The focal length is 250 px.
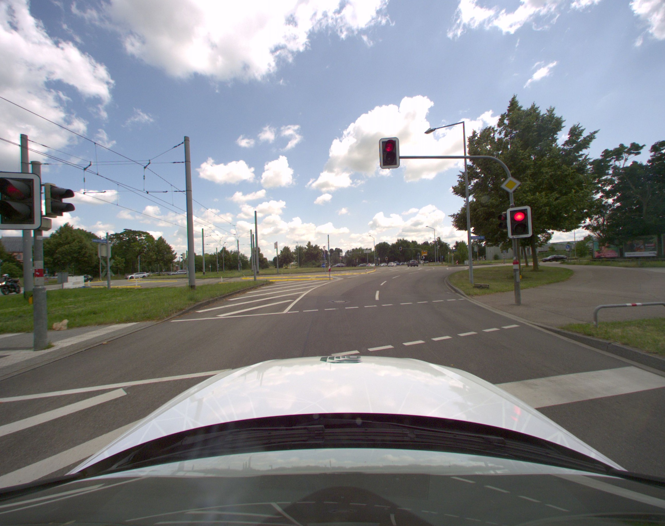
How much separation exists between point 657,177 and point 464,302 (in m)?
46.1

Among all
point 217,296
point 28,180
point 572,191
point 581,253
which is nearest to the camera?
point 28,180

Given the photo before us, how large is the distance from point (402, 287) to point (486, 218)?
7.61 m

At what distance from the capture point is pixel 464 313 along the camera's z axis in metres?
7.24

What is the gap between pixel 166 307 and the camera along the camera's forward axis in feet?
25.1

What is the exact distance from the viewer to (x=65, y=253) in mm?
49547

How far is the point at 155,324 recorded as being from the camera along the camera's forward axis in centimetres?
650

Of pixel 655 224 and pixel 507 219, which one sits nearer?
pixel 507 219

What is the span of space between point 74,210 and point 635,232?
5201 centimetres

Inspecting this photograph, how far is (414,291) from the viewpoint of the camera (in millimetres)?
12630

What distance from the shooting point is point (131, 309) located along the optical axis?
8.09 meters

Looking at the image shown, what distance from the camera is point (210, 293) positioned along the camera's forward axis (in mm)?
11029

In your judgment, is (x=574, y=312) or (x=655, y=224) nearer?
(x=574, y=312)

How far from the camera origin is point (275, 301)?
32.0 ft

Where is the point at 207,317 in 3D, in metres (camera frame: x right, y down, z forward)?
(-3.82, 1.61, 7.32)

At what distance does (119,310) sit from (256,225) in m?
26.9

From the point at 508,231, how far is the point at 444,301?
10.2 feet

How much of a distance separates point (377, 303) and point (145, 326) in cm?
682

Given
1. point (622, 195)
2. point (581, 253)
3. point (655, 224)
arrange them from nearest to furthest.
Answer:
point (655, 224) → point (622, 195) → point (581, 253)

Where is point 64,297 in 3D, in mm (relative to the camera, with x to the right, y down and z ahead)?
(-15591, 2034, 14236)

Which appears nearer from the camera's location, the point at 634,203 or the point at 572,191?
the point at 572,191

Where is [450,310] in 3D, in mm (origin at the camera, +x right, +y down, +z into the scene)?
(3482, 1485, 7615)

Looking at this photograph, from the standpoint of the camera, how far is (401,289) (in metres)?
13.2
